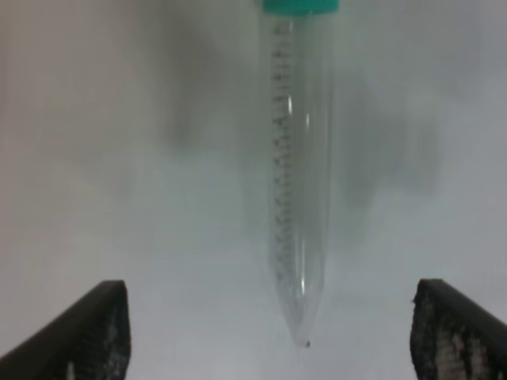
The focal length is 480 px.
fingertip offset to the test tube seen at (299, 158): right: 1 centimetre, then up: 3 centimetres, then forward: 5 centimetres
